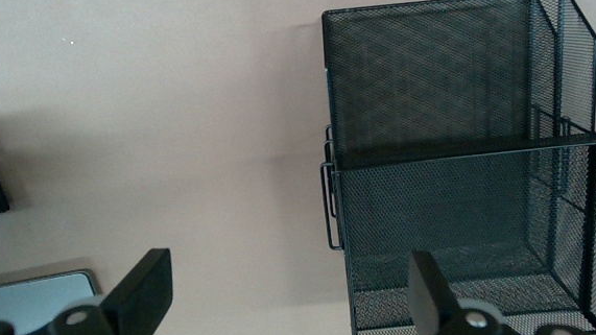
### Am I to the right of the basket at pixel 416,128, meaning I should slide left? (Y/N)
N.

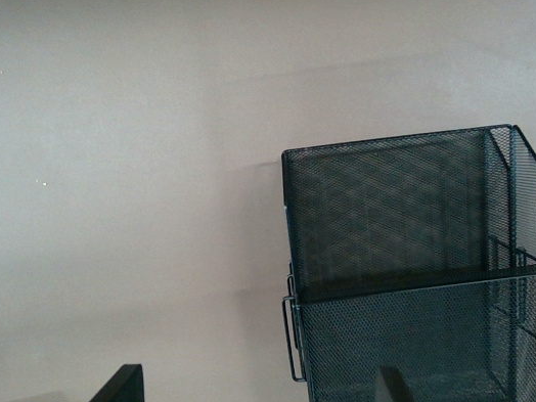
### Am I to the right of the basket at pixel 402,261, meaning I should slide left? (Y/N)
N.

